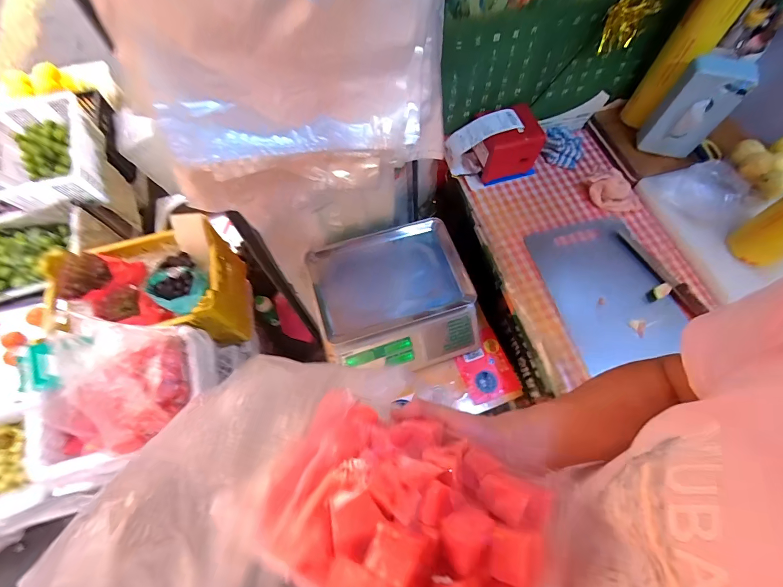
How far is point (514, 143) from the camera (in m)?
0.760
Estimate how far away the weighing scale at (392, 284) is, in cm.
81.6
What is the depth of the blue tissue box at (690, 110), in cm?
75.9
